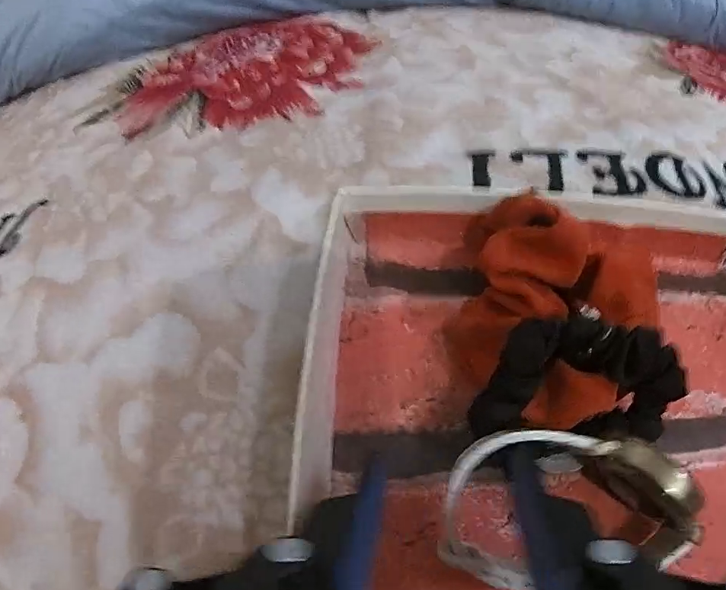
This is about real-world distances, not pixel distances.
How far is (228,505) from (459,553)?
0.265 ft

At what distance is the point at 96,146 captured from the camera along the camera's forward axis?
340mm

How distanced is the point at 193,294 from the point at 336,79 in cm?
23.7

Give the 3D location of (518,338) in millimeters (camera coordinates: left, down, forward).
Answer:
(-45, 12, 131)

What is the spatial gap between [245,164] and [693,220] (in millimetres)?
254

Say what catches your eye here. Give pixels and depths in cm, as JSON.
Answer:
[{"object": "orange scrunchie", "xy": [548, 274], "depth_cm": 14.7}, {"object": "black scrunchie", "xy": [601, 358], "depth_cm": 12.5}, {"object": "white-strapped watch", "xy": [631, 495], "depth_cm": 11.3}, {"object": "floral blanket", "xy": [68, 320], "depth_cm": 21.2}, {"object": "white-rimmed tray", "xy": [313, 351], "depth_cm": 14.8}]

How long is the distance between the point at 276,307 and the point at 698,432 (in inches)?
7.17

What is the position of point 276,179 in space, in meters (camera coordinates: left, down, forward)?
(0.051, -0.067, 0.265)

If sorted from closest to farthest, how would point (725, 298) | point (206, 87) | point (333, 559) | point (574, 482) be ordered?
point (333, 559), point (574, 482), point (725, 298), point (206, 87)

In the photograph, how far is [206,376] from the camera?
181mm

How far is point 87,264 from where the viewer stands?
0.238 m

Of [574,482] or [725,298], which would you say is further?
[725,298]

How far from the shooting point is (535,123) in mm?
293

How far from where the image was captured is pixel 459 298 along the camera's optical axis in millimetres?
195

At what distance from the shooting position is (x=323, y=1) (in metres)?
0.475

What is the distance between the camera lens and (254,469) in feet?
0.501

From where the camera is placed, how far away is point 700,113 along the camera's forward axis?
12.37 inches

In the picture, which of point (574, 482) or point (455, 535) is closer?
point (455, 535)
